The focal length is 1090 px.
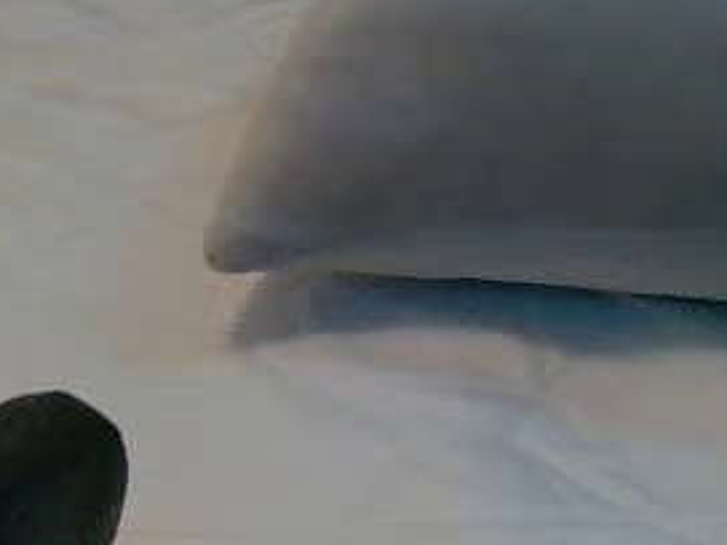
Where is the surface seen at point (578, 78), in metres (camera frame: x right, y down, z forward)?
(0.068, -0.060, 0.350)

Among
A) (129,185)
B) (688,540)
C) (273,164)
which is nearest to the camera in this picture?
(688,540)

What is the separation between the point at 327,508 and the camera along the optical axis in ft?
1.114

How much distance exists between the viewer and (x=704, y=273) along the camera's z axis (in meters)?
0.370

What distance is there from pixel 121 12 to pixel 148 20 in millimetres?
27

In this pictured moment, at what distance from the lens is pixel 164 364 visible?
40.9 centimetres

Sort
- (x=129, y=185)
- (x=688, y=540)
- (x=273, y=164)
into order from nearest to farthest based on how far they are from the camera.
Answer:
1. (x=688, y=540)
2. (x=273, y=164)
3. (x=129, y=185)

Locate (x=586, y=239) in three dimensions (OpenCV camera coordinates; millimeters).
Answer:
(75, -10, 369)

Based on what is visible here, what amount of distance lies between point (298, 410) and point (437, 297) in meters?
0.076

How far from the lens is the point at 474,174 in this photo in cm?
36.7

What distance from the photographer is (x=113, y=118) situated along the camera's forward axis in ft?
1.938

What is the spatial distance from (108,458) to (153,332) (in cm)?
33.3

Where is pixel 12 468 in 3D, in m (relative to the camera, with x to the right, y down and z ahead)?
(-0.026, 0.015, 0.081)

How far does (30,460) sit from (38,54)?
0.623 m

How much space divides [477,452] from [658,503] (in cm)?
6.0

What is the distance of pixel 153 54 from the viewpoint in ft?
2.153

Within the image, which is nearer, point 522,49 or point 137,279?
point 522,49

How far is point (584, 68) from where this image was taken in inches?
13.75

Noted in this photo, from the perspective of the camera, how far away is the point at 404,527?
0.331 meters

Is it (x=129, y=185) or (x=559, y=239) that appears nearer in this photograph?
(x=559, y=239)

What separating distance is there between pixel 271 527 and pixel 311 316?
106 millimetres

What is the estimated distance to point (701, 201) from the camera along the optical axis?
0.352m
